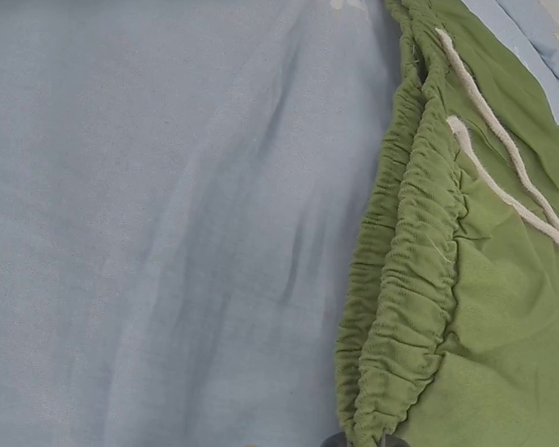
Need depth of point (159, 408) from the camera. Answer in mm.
69 millimeters.
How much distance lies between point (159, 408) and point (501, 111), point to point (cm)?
24.2 centimeters.
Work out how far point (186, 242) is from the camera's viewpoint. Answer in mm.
89 millimeters.
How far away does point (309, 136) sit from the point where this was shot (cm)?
12.2 centimeters.
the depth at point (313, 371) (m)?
0.089 meters.
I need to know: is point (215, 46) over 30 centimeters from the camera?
No.
